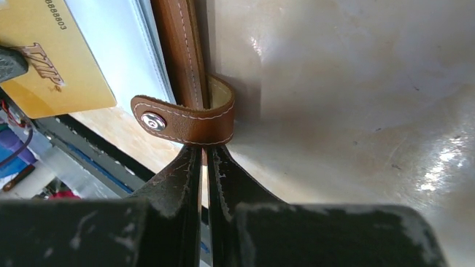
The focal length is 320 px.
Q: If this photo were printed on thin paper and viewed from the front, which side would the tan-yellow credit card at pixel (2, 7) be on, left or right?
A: left
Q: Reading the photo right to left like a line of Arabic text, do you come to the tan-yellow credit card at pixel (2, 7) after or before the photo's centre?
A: after
